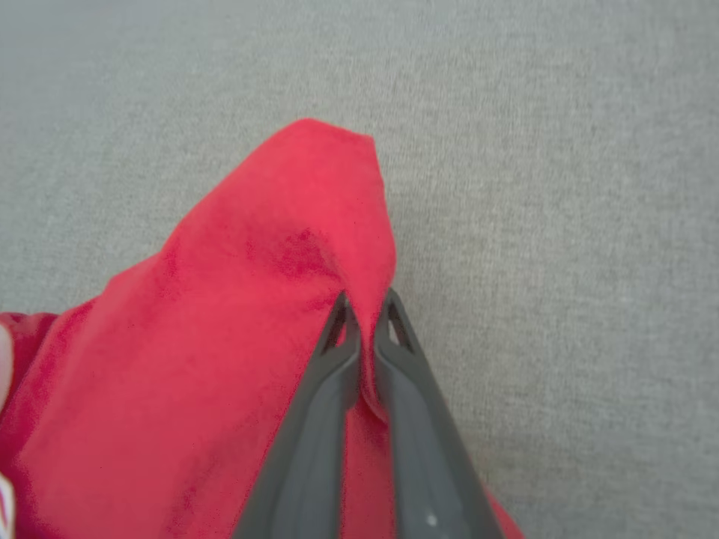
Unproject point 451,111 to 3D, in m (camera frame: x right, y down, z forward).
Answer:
(0.046, -0.080, 0.187)

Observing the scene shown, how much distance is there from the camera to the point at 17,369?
151 millimetres

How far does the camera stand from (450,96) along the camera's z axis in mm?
190

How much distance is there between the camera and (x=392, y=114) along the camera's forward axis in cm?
19.3

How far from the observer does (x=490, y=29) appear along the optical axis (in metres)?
0.202

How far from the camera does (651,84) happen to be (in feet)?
0.564

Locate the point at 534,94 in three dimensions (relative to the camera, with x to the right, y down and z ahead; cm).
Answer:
(8.5, -8.6, 18.1)

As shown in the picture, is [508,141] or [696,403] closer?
[696,403]

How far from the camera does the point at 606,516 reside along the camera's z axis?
0.421 feet

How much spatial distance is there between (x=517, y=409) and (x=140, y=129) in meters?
0.258

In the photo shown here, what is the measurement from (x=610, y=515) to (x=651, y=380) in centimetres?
5.0

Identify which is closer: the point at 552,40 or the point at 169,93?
the point at 552,40

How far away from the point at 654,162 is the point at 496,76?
3.27 inches

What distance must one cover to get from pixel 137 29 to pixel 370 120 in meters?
0.220

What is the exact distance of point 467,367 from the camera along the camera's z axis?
0.150 m

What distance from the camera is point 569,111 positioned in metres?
0.175

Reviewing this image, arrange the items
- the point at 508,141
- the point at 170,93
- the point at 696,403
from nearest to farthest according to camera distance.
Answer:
the point at 696,403
the point at 508,141
the point at 170,93

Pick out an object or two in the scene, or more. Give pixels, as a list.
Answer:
- red garment [247,329]
